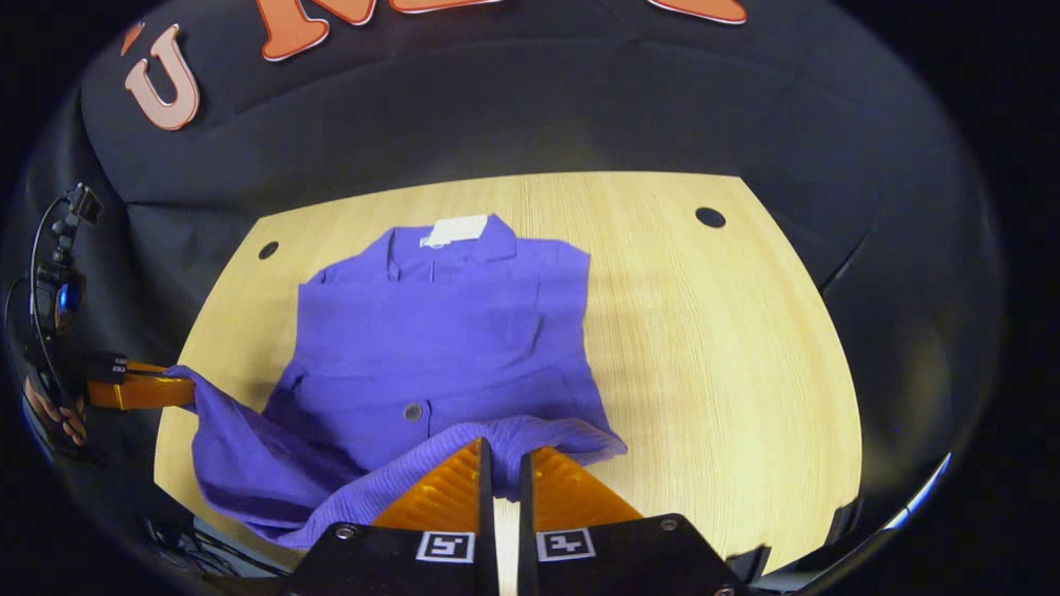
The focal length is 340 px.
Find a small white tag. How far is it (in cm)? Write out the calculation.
Location: (455, 229)
Endpoints: (428, 235), (486, 223)
Apparent size = √((486 - 428)² + (235 - 223)²) = 59 px
Actual size ≈ 9.4 cm
Depth = focal length × actual size / apparent size = 340 × 9.4 / 59 = 54.2 cm
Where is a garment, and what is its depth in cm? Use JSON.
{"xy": [436, 363], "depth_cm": 35.8}
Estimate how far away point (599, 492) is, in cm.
9.2
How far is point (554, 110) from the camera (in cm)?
44.0
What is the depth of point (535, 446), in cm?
13.3
